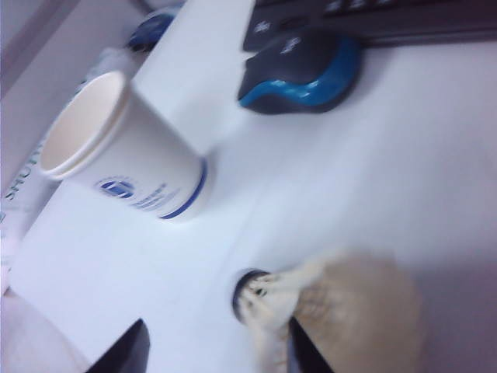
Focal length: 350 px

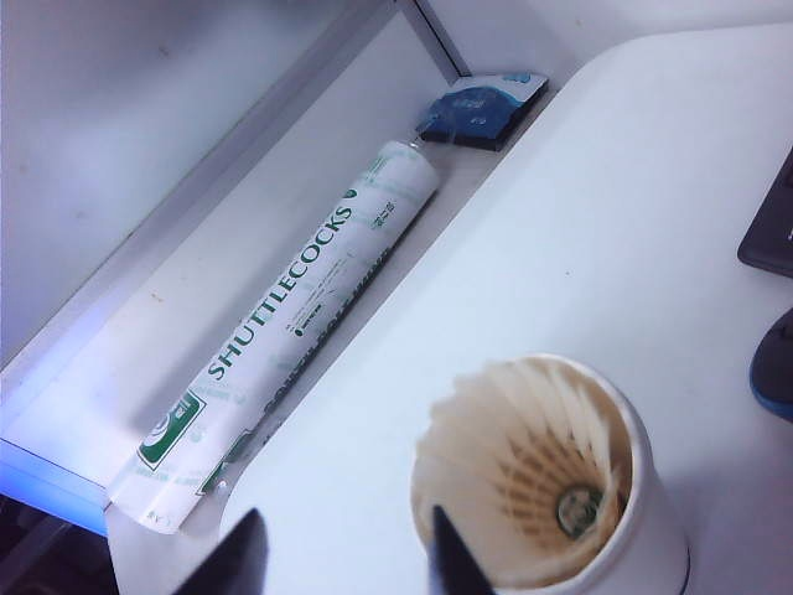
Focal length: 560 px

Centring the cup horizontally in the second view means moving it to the left.
